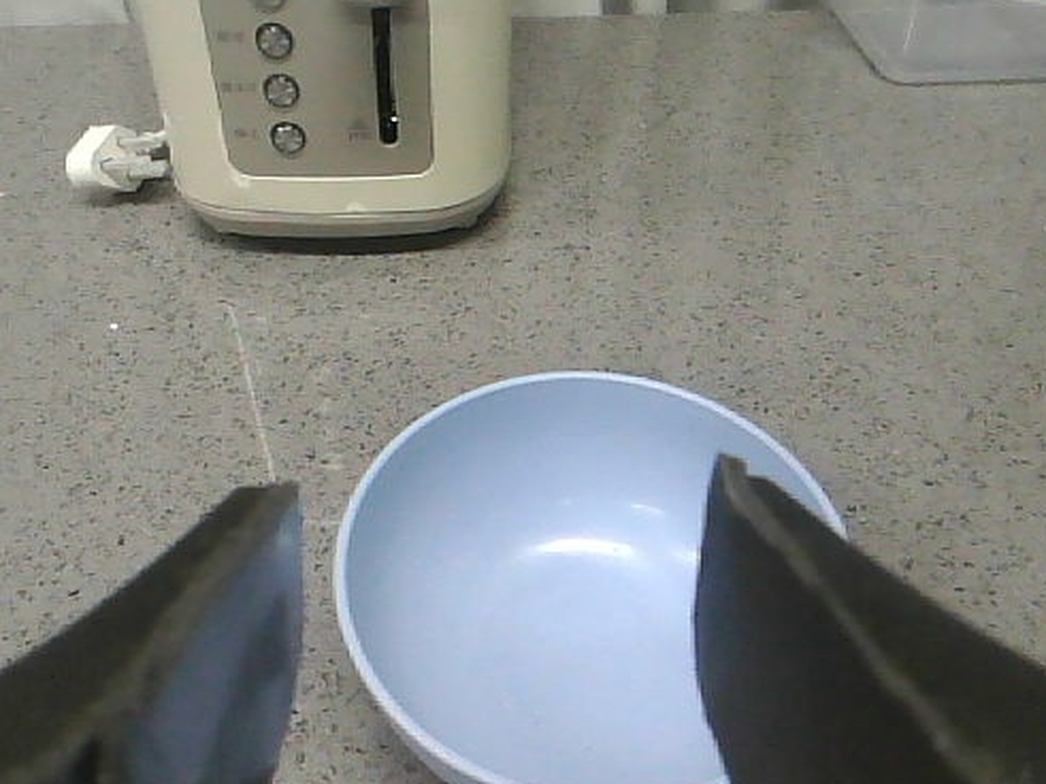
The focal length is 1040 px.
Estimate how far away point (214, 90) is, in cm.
40.9
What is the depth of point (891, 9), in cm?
57.0
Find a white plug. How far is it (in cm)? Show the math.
Pixel: (113, 158)
Opposite edges: (118, 126), (118, 190)
Size in the image = 190 - 126 = 64 px
Physical size ≈ 3.0 cm
Depth = focal length · physical size / size in the image = 1040 · 3.0 / 64 = 48.8 cm
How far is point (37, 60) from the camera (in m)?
0.613
